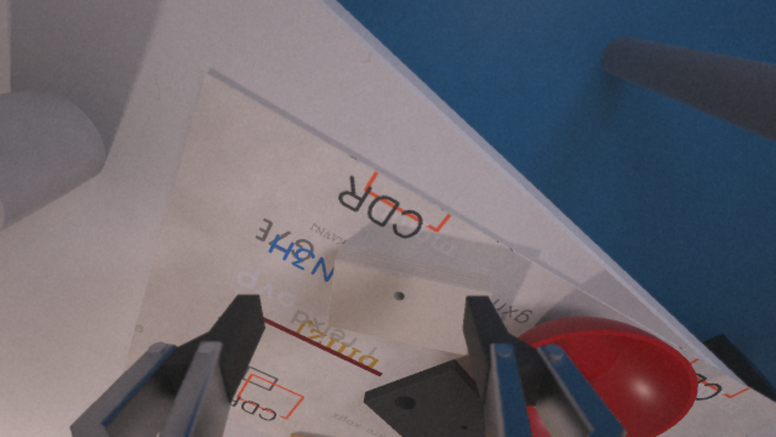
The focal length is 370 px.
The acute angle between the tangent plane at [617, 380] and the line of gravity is 51°.
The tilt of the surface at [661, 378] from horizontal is 57°.
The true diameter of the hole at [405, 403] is 0.015 m.
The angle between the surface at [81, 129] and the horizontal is 87°.
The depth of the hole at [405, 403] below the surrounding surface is 0.007 m.
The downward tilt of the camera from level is 59°.
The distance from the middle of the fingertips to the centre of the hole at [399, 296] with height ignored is 0.034 m.
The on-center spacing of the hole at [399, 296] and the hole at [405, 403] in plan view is 0.105 m.
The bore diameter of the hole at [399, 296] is 0.006 m.
